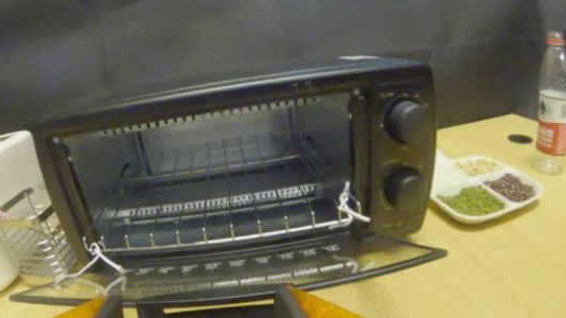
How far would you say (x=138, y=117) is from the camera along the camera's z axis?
242 mm

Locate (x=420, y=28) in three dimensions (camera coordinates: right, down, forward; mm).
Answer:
(297, -286, 607)

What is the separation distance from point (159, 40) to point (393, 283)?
538mm

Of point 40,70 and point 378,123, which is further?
point 40,70

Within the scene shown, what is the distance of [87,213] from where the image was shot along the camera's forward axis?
28.4cm

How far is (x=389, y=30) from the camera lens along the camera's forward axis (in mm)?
598

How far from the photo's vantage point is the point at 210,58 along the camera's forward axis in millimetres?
559

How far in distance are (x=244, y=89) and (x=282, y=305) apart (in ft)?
0.57

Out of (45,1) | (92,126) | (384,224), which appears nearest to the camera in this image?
(92,126)

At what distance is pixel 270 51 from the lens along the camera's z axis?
0.57m

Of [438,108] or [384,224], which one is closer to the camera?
[384,224]

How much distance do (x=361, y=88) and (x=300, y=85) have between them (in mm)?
49

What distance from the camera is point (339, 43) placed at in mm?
591

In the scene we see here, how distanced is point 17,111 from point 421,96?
0.67 metres

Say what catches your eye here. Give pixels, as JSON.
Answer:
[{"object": "electric oven", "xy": [242, 172]}]

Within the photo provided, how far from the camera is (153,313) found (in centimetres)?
15.7

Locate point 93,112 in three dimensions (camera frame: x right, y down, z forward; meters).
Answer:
(-0.147, -0.042, 0.235)

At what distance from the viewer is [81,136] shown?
246 mm
